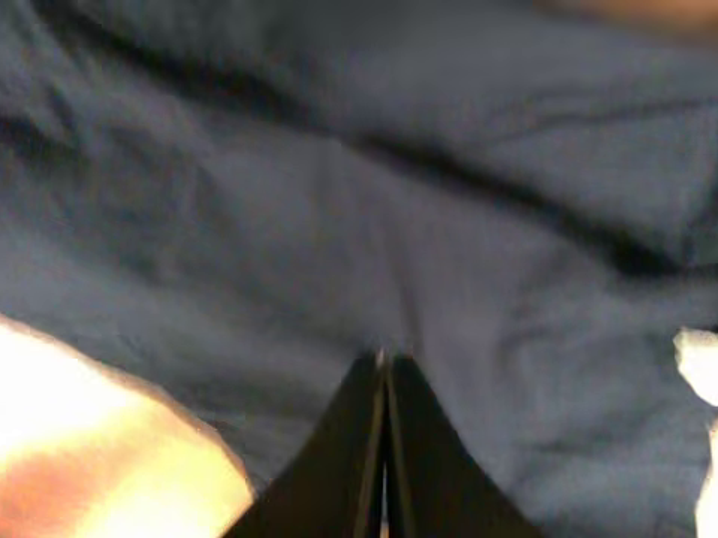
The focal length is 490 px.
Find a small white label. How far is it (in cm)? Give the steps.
Position in the image: (706, 368)
Edge pixels: (699, 330), (710, 404)
Span in pixels = √((710 − 699)² + (404 − 330)²) = 75 px
True span ≈ 3.5 cm
Distance from the camera = focal length × true span ÷ span in pixels = 490 × 3.5 ÷ 75 = 22.9 cm
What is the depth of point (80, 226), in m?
0.277
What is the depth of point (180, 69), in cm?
24.6
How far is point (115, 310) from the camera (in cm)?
28.2
